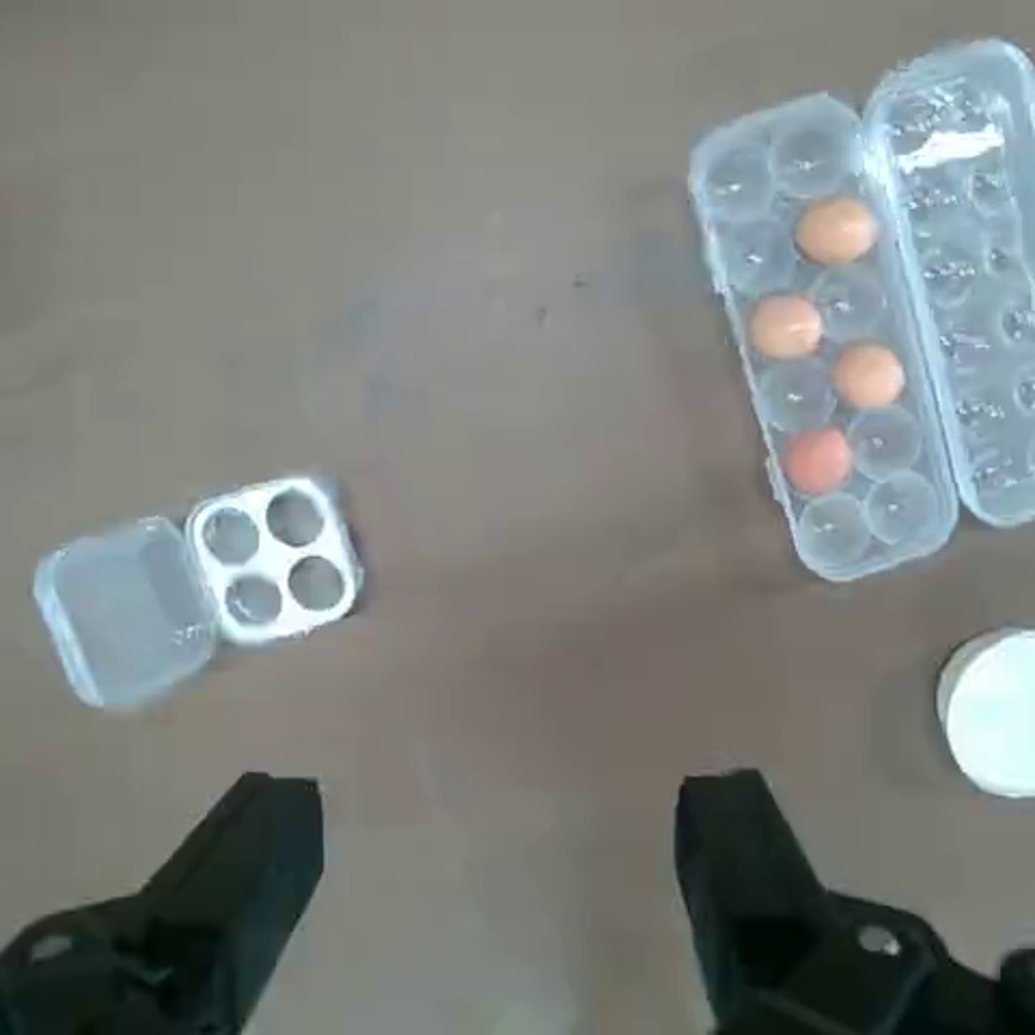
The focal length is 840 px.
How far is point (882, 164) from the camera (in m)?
0.517
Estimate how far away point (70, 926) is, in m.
0.089
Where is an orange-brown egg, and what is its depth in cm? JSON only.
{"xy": [783, 324], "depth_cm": 51.6}
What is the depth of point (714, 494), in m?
0.583
